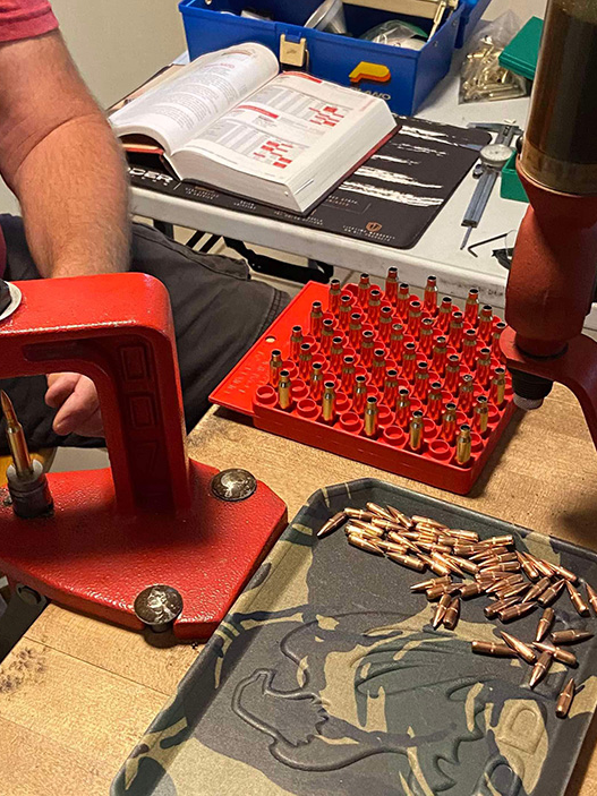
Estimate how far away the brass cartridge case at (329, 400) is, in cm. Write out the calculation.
Endpoints: (328, 380), (328, 424)
Actual size ~ 3.7 cm
Apparent size = 424 - 380 = 44 px
Focal length ~ 940 px
Distance = focal length * actual size / apparent size = 940 * 3.7 / 44 = 79.0 cm
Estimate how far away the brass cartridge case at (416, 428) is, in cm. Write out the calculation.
Endpoints: (417, 410), (415, 452)
Actual size ~ 3.5 cm
Apparent size = sqrt((417 - 415)**2 + (452 - 410)**2) = 42 px
Distance = focal length * actual size / apparent size = 940 * 3.5 / 42 = 78.3 cm
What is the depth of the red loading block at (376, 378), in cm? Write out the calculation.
Endpoints: (269, 326), (515, 410)
Actual size ~ 23.2 cm
Apparent size = sqrt((515 - 269)**2 + (410 - 326)**2) = 260 px
Distance = focal length * actual size / apparent size = 940 * 23.2 / 260 = 83.9 cm
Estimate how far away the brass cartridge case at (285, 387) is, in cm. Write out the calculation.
Endpoints: (284, 368), (286, 410)
Actual size ~ 3.7 cm
Apparent size = sqrt((286 - 284)**2 + (410 - 368)**2) = 42 px
Distance = focal length * actual size / apparent size = 940 * 3.7 / 42 = 82.8 cm
